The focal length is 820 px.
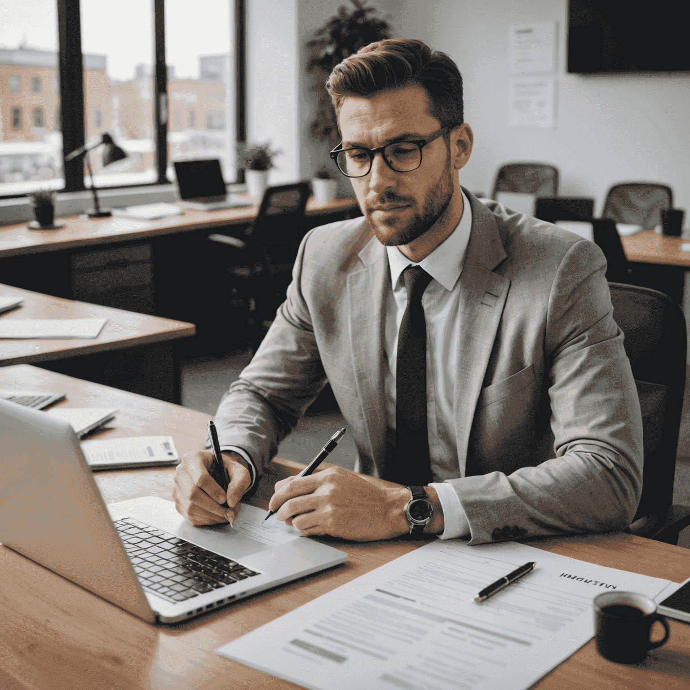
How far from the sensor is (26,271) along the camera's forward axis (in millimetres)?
4070

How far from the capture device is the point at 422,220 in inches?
55.4

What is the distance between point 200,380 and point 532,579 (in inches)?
146

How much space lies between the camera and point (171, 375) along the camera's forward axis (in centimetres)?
249

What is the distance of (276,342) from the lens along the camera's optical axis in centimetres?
163

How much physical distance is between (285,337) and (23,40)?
12.9 ft

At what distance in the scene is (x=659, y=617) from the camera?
0.85 metres

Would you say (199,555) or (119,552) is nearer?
(119,552)

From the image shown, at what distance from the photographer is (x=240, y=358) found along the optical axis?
5.14 meters

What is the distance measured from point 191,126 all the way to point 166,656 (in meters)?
5.32

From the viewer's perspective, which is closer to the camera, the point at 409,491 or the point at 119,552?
the point at 119,552

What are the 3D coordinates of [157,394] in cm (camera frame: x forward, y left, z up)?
(250, 57, -15)

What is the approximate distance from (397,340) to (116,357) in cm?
127

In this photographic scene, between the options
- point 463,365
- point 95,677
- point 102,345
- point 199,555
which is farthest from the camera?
point 102,345

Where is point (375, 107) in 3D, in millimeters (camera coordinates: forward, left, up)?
(1363, -51, 394)

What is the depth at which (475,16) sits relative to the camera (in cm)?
607

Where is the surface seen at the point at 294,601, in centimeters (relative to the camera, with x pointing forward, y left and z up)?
(97, 6, -30)

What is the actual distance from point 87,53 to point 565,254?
4436 mm

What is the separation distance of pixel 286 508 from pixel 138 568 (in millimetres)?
216

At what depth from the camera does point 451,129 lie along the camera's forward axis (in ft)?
4.68

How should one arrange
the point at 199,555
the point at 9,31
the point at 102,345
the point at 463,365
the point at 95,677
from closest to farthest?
the point at 95,677
the point at 199,555
the point at 463,365
the point at 102,345
the point at 9,31

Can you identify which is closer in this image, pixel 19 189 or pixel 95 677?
pixel 95 677

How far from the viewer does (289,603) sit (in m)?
0.97
